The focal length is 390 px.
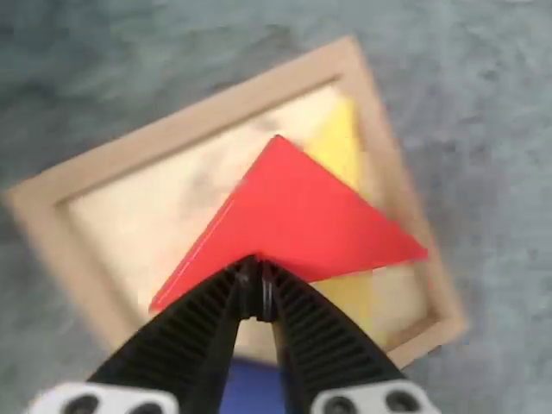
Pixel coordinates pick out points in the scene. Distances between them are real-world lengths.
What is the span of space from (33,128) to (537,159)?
0.185 meters

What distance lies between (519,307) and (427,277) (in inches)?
1.90

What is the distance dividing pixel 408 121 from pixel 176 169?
8.6 centimetres

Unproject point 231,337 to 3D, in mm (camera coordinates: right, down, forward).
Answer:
(-15, 37, 109)

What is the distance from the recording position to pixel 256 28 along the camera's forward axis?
0.428ft

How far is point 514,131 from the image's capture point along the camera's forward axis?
0.156 metres

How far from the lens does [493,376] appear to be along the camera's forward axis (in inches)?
6.69

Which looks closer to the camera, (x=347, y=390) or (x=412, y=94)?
(x=347, y=390)

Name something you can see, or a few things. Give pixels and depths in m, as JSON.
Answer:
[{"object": "red triangle", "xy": [293, 216], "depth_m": 0.135}, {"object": "square wooden tray", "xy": [207, 112], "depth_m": 0.125}]

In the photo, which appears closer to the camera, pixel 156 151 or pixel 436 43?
pixel 156 151

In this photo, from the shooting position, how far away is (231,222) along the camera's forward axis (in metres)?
0.130

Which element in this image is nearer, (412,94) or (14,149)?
(14,149)

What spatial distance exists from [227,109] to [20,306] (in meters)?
0.092

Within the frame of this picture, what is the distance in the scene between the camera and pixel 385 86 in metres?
0.143

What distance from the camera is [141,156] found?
12.3cm

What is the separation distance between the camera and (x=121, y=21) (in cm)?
12.1

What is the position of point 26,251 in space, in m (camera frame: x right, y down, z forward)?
(-0.082, 0.014, 0.124)

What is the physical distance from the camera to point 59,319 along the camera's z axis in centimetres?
12.9
